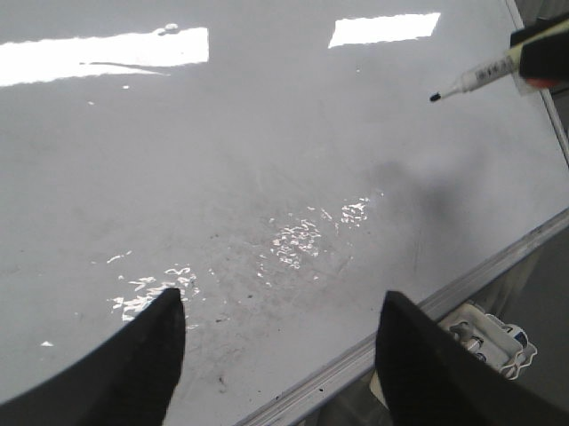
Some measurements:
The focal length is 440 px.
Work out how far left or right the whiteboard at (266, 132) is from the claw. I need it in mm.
For the whiteboard at (266, 132): 10 mm to the left.
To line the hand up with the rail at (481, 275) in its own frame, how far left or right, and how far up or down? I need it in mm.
The alignment correction needed for the rail at (481, 275) in the gripper's own frame is 188 mm to the right and 145 mm down.
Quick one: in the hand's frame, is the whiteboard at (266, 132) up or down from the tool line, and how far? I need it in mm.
I'd say 4 mm up.
